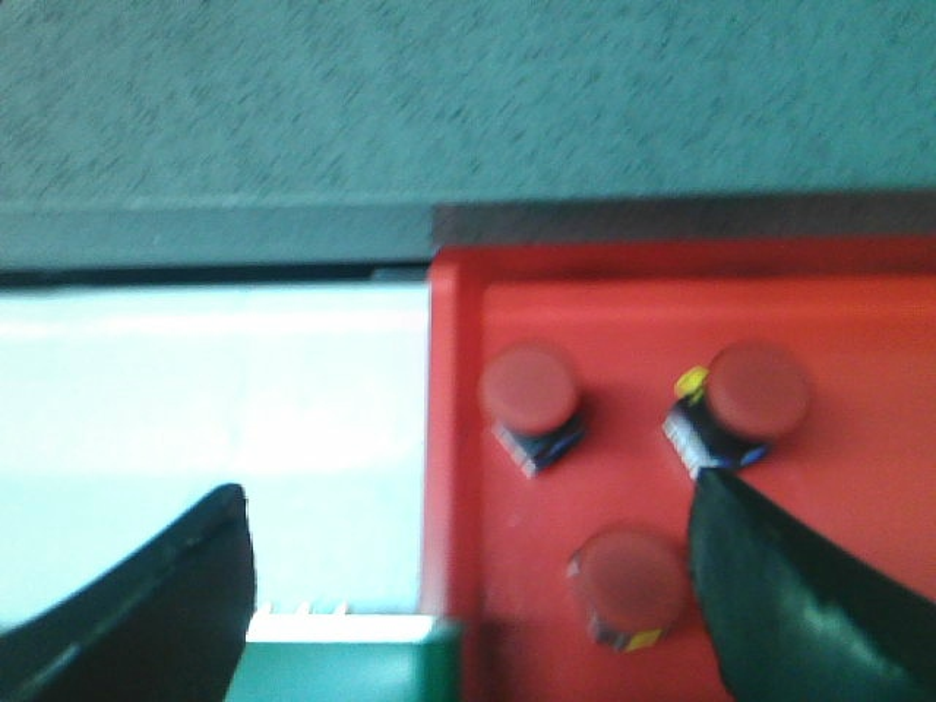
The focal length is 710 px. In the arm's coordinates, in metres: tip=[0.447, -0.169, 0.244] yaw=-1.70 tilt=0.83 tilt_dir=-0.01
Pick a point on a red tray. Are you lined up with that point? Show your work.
Red tray: at (638, 313)
Where the gripper would land, going straight down: (545, 632)
Gap right in the picture ≈ 0.058 m
Gap up in the picture ≈ 0.144 m
Picture right, in the arm's axes = (cos(yaw), sin(yaw)) = (cos(-1.70), sin(-1.70)) = (-0.129, -0.992)
Picture up, in the arm's axes = (-sin(yaw), cos(yaw)) = (0.992, -0.129)
Move = gap right × picture right + gap up × picture up = 0.058 × (-0.129, -0.992) + 0.144 × (0.992, -0.129) = (0.135, -0.076) m
New position = tip + move = (0.447, -0.169) + (0.135, -0.076) = (0.582, -0.245) m
Length of the move = √(0.135² + (-0.076)²) = 0.155 m
Lined up (within 0.02 m)? 0.155 ≥ 0.02, so no
